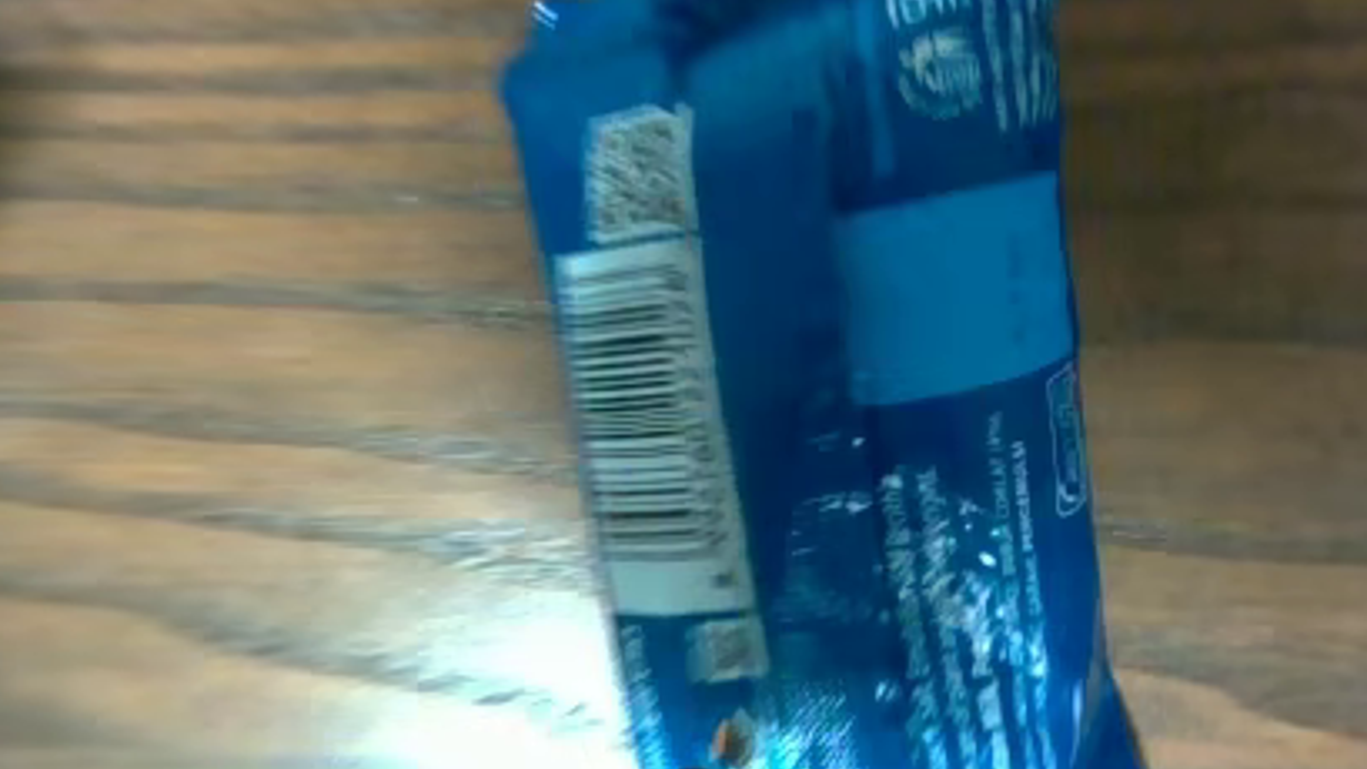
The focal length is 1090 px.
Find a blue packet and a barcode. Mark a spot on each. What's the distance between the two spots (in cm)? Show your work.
Blue packet: at (850, 479), depth ≈ 10.2 cm
Barcode: at (660, 426), depth ≈ 10.4 cm
Gap across the image ≈ 1.9 cm
Depth gap = 10.4 - 10.2 = 0.2 cm
Distance = √(gap across the image² + depth gap²) = √(1.9² + 0.2²) = 1.9 cm
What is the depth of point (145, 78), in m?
0.14
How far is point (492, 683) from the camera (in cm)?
14.2
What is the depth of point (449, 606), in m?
0.14
